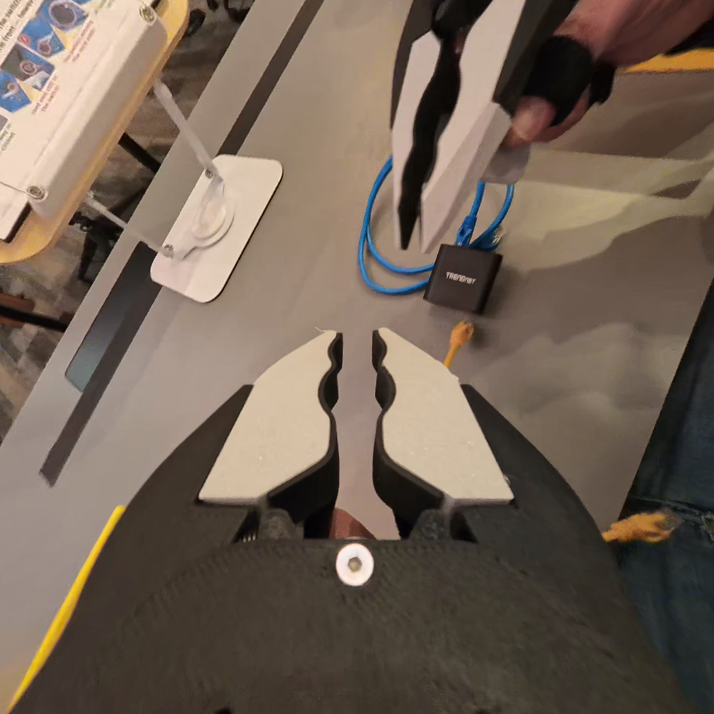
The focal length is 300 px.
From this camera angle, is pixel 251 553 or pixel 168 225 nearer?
pixel 251 553

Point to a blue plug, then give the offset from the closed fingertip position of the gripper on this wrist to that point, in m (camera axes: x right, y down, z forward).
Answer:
[467, 228], offset (0.096, -0.102, 0.117)

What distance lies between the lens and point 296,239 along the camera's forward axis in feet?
1.233

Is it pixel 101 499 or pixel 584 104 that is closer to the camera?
pixel 584 104

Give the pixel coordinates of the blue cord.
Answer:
(370,247)

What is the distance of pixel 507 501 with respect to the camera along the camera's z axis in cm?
6.2

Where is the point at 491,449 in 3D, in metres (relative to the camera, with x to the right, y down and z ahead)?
(0.033, 0.022, 0.073)

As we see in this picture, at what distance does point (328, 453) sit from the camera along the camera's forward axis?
7.2 cm

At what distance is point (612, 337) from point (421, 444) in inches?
9.41

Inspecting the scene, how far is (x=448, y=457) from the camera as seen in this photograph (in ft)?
0.233

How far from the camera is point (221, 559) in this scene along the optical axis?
0.049 meters

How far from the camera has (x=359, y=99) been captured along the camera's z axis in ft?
1.310

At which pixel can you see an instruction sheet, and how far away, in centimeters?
(58, 77), 26.3 centimeters

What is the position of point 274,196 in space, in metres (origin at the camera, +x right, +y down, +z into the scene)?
(-0.113, -0.219, 0.410)

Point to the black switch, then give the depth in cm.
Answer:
(463,278), 25.4 cm

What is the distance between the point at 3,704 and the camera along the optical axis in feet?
1.214

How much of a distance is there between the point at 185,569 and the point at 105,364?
539mm

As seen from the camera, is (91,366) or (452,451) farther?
(91,366)

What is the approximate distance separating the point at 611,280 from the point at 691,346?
76 mm

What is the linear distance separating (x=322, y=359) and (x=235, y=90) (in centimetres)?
64.9

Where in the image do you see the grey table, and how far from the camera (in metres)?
(309, 116), 0.427 metres

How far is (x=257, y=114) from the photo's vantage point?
0.476 metres
